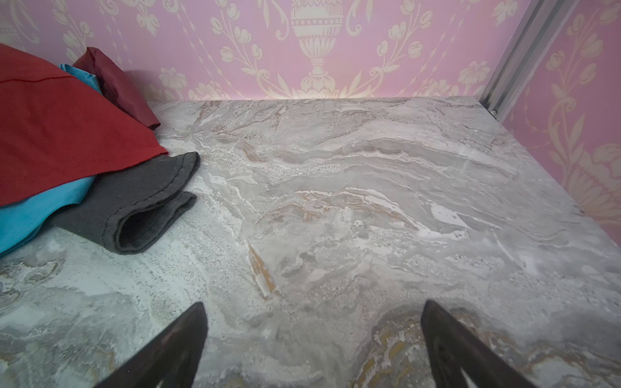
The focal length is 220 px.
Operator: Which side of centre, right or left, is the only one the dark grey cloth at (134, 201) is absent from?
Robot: Right.
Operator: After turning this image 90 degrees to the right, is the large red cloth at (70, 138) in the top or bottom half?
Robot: Top.
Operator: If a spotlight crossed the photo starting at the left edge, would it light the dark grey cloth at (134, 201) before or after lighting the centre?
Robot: Before.
